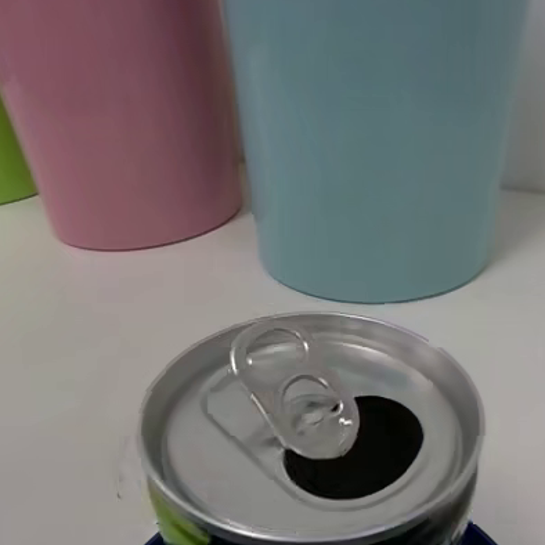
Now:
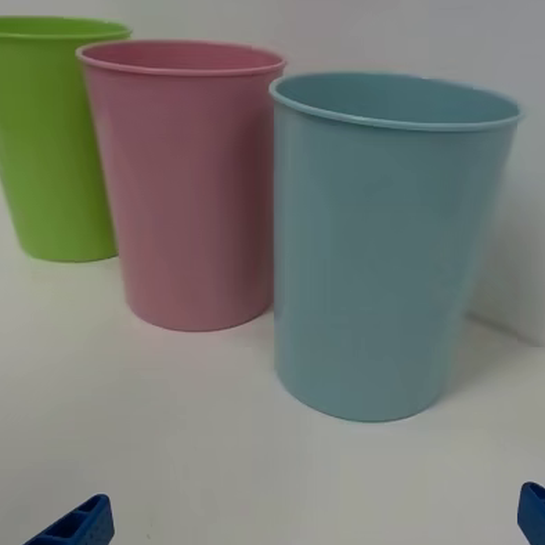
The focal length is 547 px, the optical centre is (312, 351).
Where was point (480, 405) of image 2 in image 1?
[542, 264]
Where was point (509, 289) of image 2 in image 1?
[536, 133]
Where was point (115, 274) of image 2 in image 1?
[37, 213]
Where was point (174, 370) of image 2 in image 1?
[127, 290]
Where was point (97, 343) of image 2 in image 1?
[18, 280]
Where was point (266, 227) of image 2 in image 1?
[217, 91]
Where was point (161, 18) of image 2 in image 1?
out of view
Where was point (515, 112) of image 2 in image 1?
out of view
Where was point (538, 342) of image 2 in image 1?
out of view
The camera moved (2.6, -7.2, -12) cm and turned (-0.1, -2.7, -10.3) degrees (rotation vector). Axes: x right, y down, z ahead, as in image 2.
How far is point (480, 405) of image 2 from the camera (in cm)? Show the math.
In image 1: (542, 264)
Lens distortion: small
Corrected for the turn = (542, 264) rotated by (0.1, 2.7, 10.3) degrees = (585, 307)
Disparity in x = 585 - 480 = 105 px
Pixels from centre = 585 - 312 = 273 px
Depth = (focal length * move right - pixels from centre * move ahead) / disparity = (547 * 2.6 - 273 * (-12)) / 105 = (1422.2 - (-3276)) / 105 = 4698.2 / 105 = 44.7 cm
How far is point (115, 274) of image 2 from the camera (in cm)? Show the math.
In image 1: (37, 213)
Lens distortion: small
Corrected for the turn = (37, 213) rotated by (0.1, 2.7, 10.3) degrees = (97, 171)
Disparity in y = 171 - 274 = -103 px
Pixels from centre = 171 - 351 = -180 px
Depth = (focal length * move down - pixels from centre * move ahead) / disparity = (547 * (-7.2) - (-180) * (-12)) / (-103) = (-3938.4 - 2160) / (-103) = -6098.4 / (-103) = 59.2 cm
